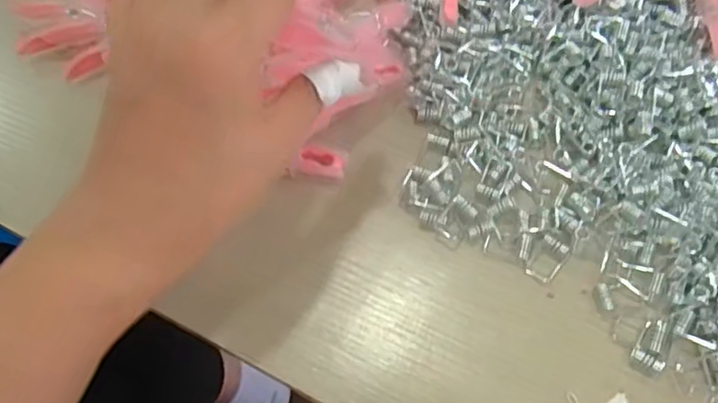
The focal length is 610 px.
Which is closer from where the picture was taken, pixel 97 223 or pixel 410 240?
pixel 97 223

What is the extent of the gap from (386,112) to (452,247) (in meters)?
0.092

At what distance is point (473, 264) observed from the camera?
29.3cm

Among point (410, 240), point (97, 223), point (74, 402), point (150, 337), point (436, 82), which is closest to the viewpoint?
point (97, 223)

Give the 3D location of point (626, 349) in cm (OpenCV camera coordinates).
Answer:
(12.1, 6.7, 26.1)

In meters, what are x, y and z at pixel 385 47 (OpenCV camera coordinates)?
(0.017, -0.089, 0.365)

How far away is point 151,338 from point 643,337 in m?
0.343

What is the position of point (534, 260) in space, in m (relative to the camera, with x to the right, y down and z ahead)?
(0.086, 0.029, 0.289)

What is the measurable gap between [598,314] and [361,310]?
110 mm

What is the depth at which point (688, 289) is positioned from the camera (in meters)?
0.262

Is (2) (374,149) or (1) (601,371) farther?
(2) (374,149)

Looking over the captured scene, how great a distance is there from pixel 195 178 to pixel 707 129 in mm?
251

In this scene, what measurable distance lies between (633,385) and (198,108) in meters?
0.211

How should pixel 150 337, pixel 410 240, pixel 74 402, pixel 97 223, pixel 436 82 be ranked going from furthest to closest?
pixel 150 337 → pixel 436 82 → pixel 410 240 → pixel 74 402 → pixel 97 223

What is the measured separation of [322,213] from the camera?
12.49 inches

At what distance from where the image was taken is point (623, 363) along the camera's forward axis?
25.8 centimetres

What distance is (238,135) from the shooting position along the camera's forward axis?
0.232 metres

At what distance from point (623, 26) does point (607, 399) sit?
203mm

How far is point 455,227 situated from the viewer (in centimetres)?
30.2

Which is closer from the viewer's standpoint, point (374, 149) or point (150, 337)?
point (374, 149)

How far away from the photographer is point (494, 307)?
11.06 inches

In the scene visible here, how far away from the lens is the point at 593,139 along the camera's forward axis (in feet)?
1.024

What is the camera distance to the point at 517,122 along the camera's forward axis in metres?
0.326
